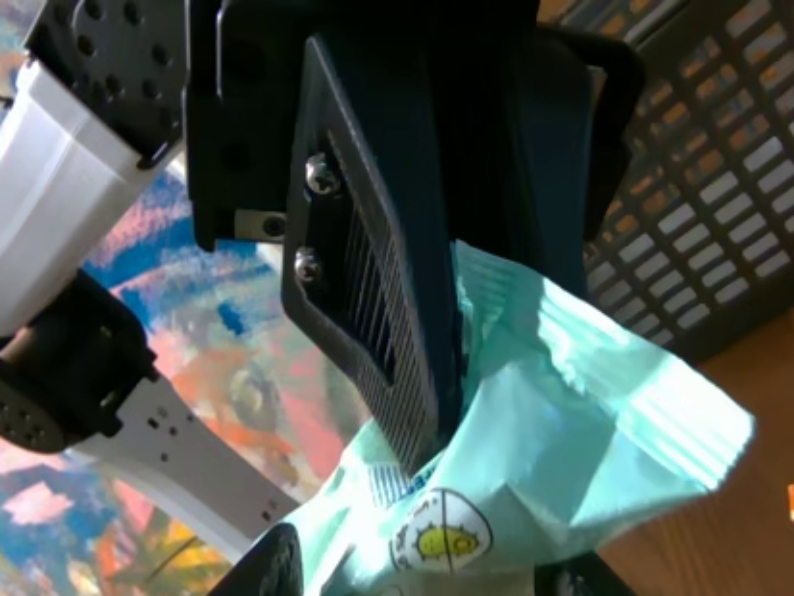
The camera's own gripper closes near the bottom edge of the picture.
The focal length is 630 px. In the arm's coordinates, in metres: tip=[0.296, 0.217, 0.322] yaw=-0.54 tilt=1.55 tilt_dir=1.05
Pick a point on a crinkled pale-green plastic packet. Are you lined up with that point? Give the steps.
Crinkled pale-green plastic packet: pixel (598, 435)
Where the gripper would land if lowered vertically: (406, 571)
Offset right in the image ≈ 0.038 m
Offset up in the image ≈ -0.009 m (measured in the arm's xy plane; from this camera angle, the point appears above the landing spot)
Image right, in the arm's axes = (cos(yaw), sin(yaw)) = (cos(-0.54), sin(-0.54)) = (0.858, -0.514)
Image up, in the arm's axes = (-sin(yaw), cos(yaw)) = (0.514, 0.858)
Move = offset right · image right + offset up · image up = 0.038 · (0.858, -0.514) + (-0.009) · (0.514, 0.858) = (0.028, -0.027) m
Target = tip + move = (0.296, 0.217) + (0.028, -0.027) = (0.324, 0.190) m
Length of the move = √(0.028² + (-0.027)²) = 0.039 m
Lined up (within 0.02 m)? 0.039 ≥ 0.02, so no
